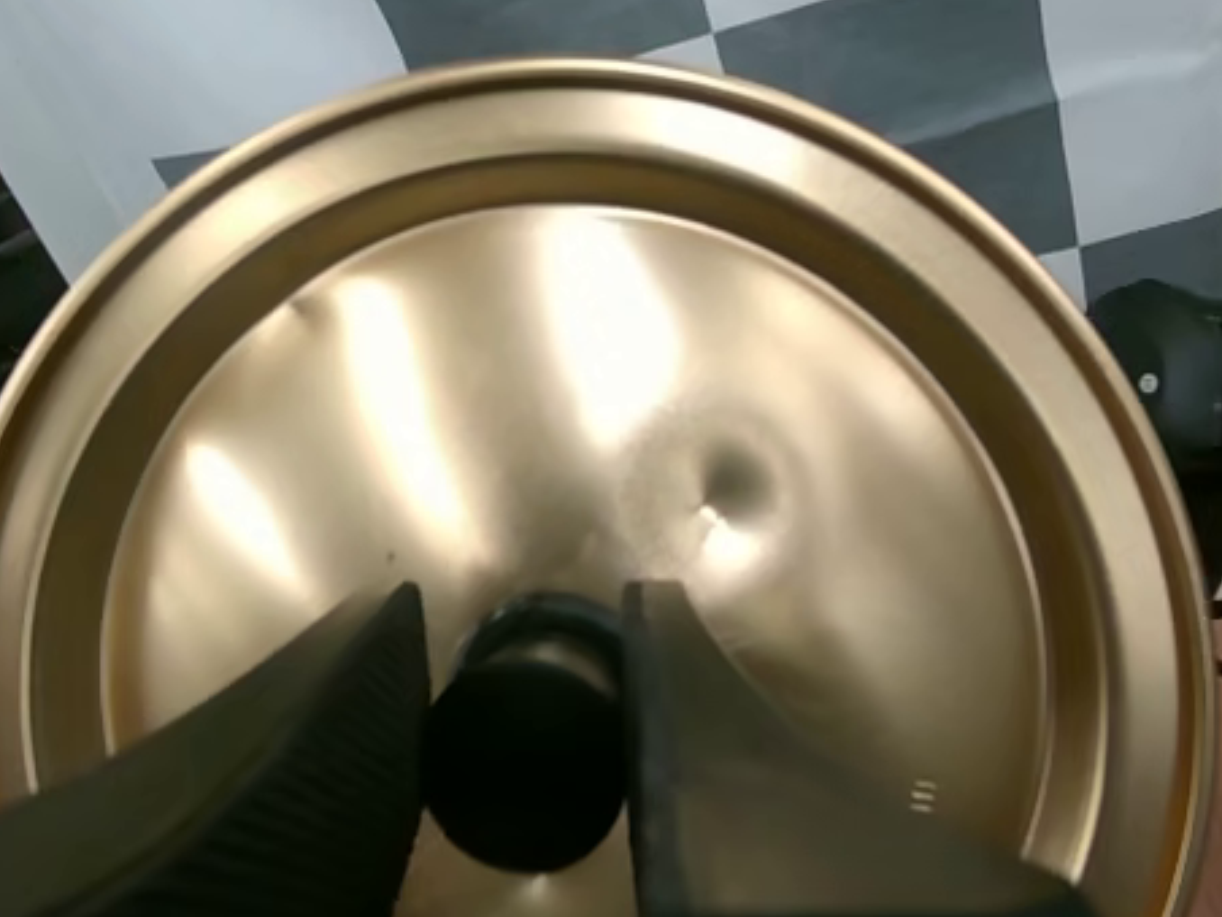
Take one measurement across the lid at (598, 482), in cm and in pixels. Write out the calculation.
Actual size: about 16.7 cm
Opposite edges: (3, 400), (1192, 564)
Size in the image = sqrt((1192 - 3)^2 + (564 - 400)^2) = 1200 px
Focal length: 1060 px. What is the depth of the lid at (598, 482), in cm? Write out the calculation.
Depth = focal length * actual size / size in the image = 1060 * 16.7 / 1200 = 14.8 cm
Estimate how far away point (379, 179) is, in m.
0.152
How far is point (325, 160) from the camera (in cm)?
15.2
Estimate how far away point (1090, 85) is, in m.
0.520
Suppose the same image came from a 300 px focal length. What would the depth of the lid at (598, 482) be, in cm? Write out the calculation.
Depth = focal length * actual size / size in the image = 300 * 16.7 / 1200 = 4.2 cm
